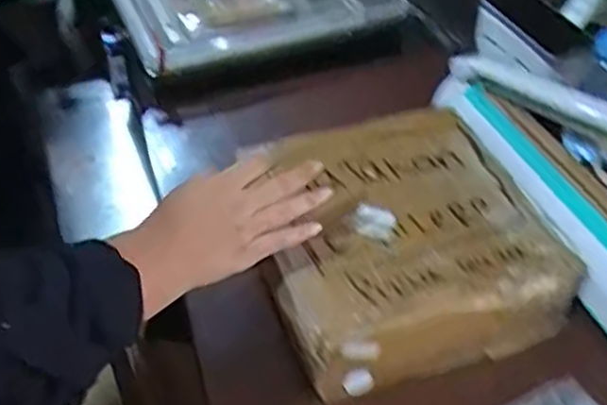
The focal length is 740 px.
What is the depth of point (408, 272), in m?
0.684
